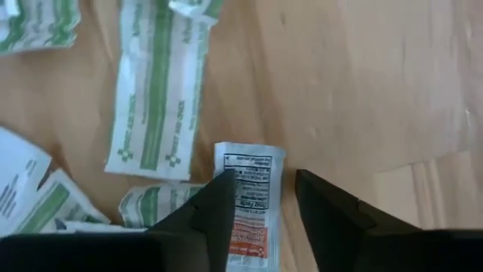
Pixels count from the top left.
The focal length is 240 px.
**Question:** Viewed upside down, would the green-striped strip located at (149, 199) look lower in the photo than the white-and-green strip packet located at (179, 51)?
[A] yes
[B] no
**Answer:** [B]

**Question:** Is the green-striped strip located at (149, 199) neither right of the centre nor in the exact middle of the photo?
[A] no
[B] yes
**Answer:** [B]

